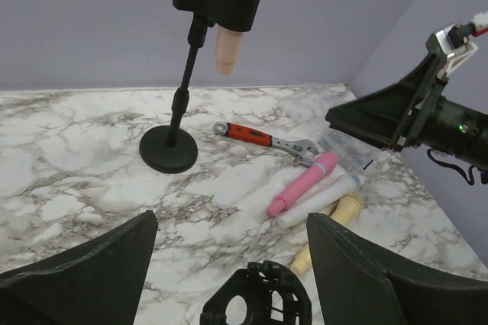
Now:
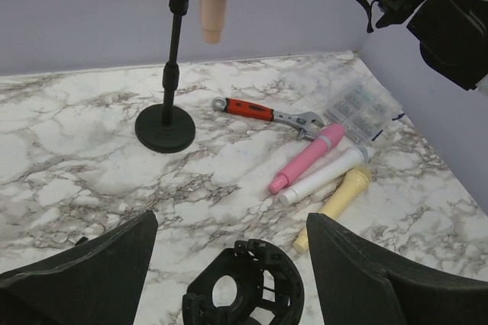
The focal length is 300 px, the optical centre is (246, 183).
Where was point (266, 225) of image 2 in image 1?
[264, 247]
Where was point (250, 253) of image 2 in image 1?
[261, 274]
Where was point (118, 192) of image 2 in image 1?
[121, 210]
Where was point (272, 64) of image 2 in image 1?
[270, 92]
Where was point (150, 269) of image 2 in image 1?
[151, 288]
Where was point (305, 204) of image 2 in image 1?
[301, 228]
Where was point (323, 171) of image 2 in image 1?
[318, 196]
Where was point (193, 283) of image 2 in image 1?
[208, 302]
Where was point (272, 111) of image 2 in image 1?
[270, 137]
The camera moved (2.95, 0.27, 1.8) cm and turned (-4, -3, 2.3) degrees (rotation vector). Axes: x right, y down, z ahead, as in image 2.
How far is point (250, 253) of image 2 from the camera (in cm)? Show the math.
Same point in image 1: (261, 274)
Lens distortion: small
Without the rotation = (261, 274) rotated by (4, 3, -2.3) degrees = (280, 251)
Parallax in x = 280 - 250 = 30 px
Pixels from centre = 280 - 246 = 34 px
Depth = (focal length * move right - pixels from centre * move ahead) / parallax = (300 * 2.95 - 34 * 1.8) / 30 = (885 - 61.2) / 30 = 823.8 / 30 = 27.5 cm
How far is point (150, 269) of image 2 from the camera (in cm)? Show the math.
Same point in image 1: (151, 288)
Lens distortion: small
Without the rotation = (151, 288) rotated by (4, 3, -2.3) degrees = (174, 267)
Parallax in x = 174 - 150 = 24 px
Pixels from centre = 174 - 246 = -72 px
Depth = (focal length * move right - pixels from centre * move ahead) / parallax = (300 * 2.95 - (-72) * 1.8) / 24 = (885 - (-129.6)) / 24 = 1014.6 / 24 = 42.3 cm
